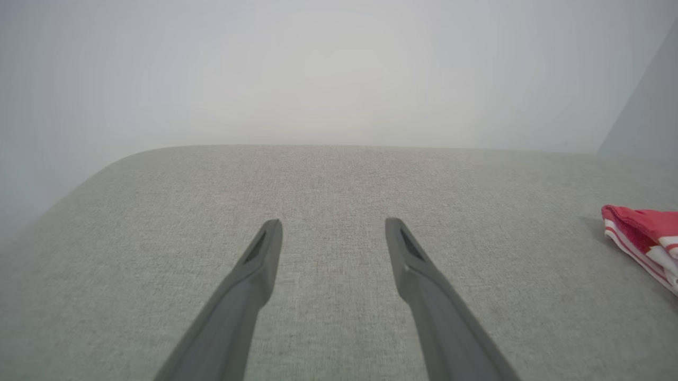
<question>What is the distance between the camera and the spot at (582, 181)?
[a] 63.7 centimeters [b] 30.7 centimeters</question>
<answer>[b]</answer>
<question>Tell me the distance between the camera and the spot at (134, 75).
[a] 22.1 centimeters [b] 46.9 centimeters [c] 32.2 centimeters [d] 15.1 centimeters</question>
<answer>[b]</answer>
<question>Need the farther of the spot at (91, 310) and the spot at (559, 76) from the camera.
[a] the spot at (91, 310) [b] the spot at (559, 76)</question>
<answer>[b]</answer>
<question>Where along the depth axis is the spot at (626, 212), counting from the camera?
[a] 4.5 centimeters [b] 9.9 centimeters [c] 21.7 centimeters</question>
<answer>[c]</answer>
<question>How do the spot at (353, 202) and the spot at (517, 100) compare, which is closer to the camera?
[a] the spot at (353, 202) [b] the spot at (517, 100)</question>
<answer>[a]</answer>
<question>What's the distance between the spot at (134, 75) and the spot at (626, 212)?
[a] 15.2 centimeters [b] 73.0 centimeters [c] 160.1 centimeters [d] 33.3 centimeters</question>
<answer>[b]</answer>
